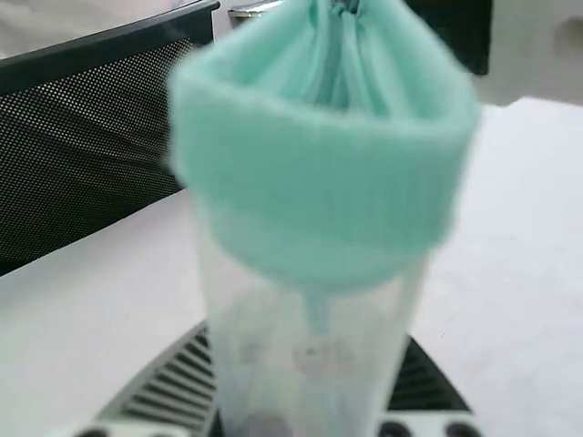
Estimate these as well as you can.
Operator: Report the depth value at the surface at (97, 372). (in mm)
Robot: 306
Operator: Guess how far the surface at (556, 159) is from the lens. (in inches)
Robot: 13.8
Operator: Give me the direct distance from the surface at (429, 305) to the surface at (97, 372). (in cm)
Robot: 24.3
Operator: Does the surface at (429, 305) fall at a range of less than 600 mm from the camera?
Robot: yes
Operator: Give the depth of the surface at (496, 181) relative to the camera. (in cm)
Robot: 34.9
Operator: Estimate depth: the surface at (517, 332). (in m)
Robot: 0.235
